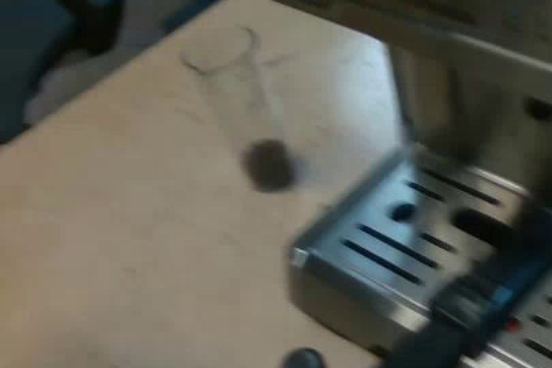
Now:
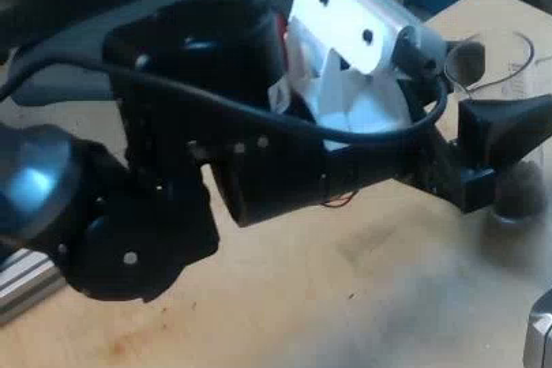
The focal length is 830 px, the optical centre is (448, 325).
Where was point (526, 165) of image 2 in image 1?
[273, 143]
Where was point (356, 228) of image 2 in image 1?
[125, 215]
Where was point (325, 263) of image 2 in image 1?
[99, 248]
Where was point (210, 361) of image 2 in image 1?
out of view
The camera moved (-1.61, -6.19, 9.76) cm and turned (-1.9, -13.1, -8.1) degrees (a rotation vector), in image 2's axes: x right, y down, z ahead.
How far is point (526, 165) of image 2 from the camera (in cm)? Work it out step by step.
In image 1: (273, 143)
Lens distortion: small
Corrected for the turn = (273, 143) rotated by (1.9, 13.1, 8.1) degrees = (493, 108)
Parallax in y = 108 − 165 = -57 px
Pixels from centre = 108 − 325 = -217 px
Depth = (focal length × move down − pixels from centre × move ahead) ÷ parallax = (830 × (-6.19) − (-217) × 9.76) ÷ (-57) = (-5137.7 − (-2117.92)) ÷ (-57) = -3019.78 ÷ (-57) = 53.0 cm
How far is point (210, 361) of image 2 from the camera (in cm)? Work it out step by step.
In image 1: out of view, so can't triangulate
Depth by eye ≈ 53.5 cm
